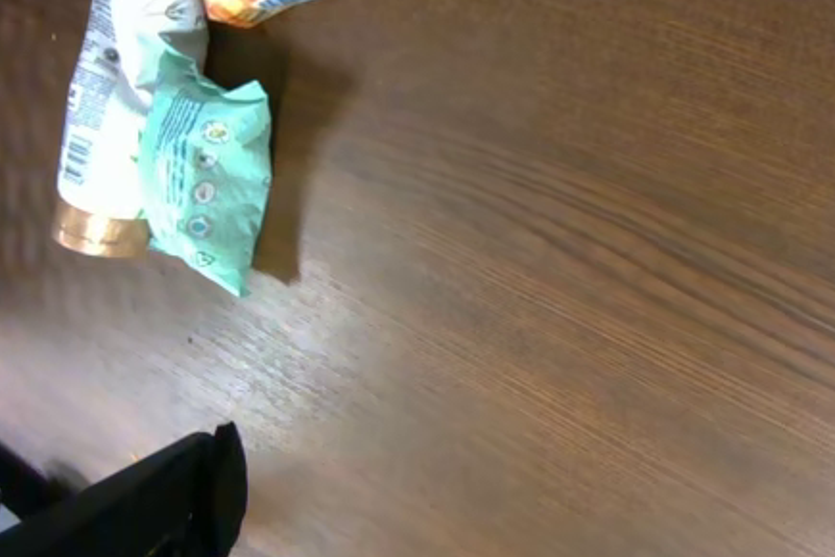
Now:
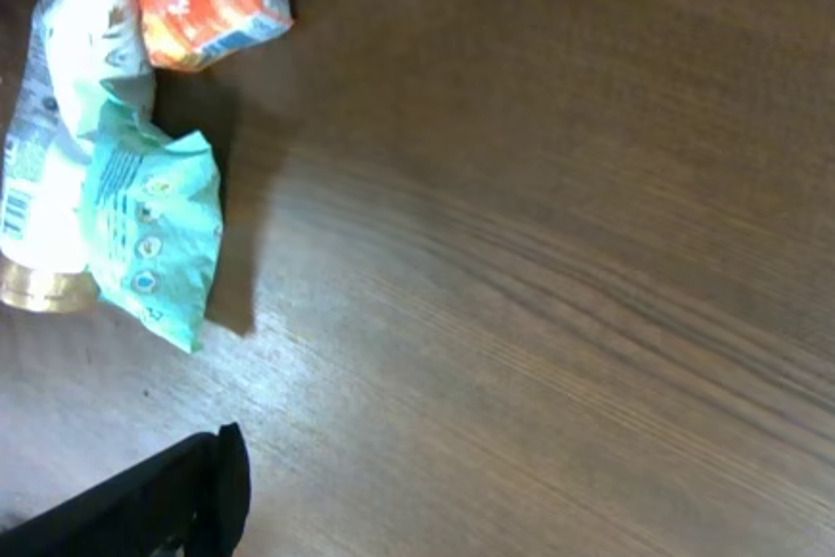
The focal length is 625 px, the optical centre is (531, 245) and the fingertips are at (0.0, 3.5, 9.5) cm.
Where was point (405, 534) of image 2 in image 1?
[442, 474]
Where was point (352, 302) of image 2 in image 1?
[395, 249]
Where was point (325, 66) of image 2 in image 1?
[376, 21]
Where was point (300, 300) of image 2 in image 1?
[344, 248]
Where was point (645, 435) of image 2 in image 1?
[680, 374]
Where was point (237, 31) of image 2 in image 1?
out of view
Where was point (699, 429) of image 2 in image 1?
[733, 368]
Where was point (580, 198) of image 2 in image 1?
[621, 147]
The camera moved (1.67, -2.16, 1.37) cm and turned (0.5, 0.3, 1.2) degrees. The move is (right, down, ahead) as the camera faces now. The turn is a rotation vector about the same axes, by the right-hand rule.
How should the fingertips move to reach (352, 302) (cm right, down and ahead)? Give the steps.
Same point in image 1: (395, 249)
Lens distortion: small
Corrected for the turn = (395, 249) rotated by (-0.5, -0.3, -1.2) degrees = (392, 257)
Parallax in y = 257 − 302 = -45 px
Pixels from centre = 257 − 245 = 12 px
Depth = (focal length × move down − pixels from centre × move ahead) / parallax = (625 × (-2.16) − 12 × 1.37) / (-45) = (-1350 − 16.44) / (-45) = -1366.44 / (-45) = 30.4 cm
Right of the camera = (x − centre x) × depth / focal length = (352 − 531) × 30.4 / 625 = -8.7 cm
Down from the camera = (y − centre y) × depth / focal length = (302 − 245) × 30.4 / 625 = 2.8 cm
Offset = (right, down, depth) − fingertips = (-8.7, 2.8, 30.4) − (0.0, 3.5, 9.5) = (-8.7, -0.7, 20.9) cm
Between the fingers? no
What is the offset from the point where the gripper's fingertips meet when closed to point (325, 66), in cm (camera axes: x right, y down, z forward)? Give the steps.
Same point in image 1: (376, 21)
Lens distortion: small
Corrected for the turn = (376, 21) rotated by (-0.5, -0.3, -1.2) degrees = (368, 30)
Parallax in x = 368 − 325 = 43 px
Pixels from centre = 368 − 531 = -163 px
Depth = (focal length × move right − pixels from centre × move ahead) / parallax = (625 × 1.67 − (-163) × 1.37) / 43 = (1043.75 − (-223.31)) / 43 = 1267.06 / 43 = 29.5 cm
Right of the camera = (x − centre x) × depth / focal length = (325 − 531) × 29.5 / 625 = -9.7 cm
Down from the camera = (y − centre y) × depth / focal length = (66 − 245) × 29.5 / 625 = -8.4 cm
Offset = (right, down, depth) − fingertips = (-9.7, -8.4, 29.5) − (0.0, 3.5, 9.5) = (-9.7, -11.9, 20.0) cm
Between the fingers? no
